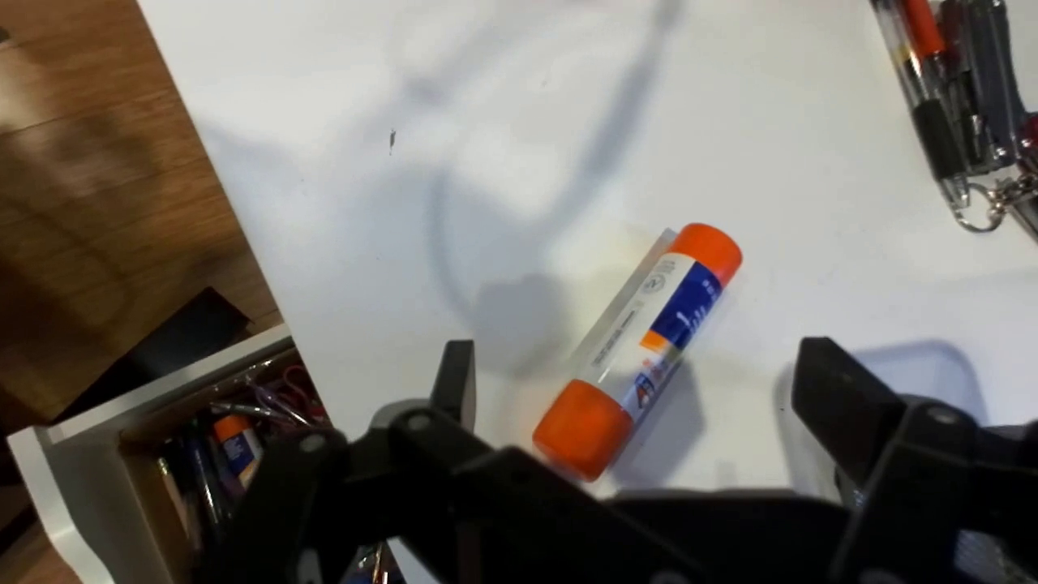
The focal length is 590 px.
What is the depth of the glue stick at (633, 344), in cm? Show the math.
Real size ~ 2.7 cm
Opposite edges: (610, 327), (671, 371)
Size in pixels = sqrt((671 - 610)**2 + (371 - 327)**2) = 75 px
Distance = focal length * real size / size in pixels = 590 * 2.7 / 75 = 21.2 cm
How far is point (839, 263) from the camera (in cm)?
26.7
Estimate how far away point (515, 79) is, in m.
0.26
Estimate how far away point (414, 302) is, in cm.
22.7
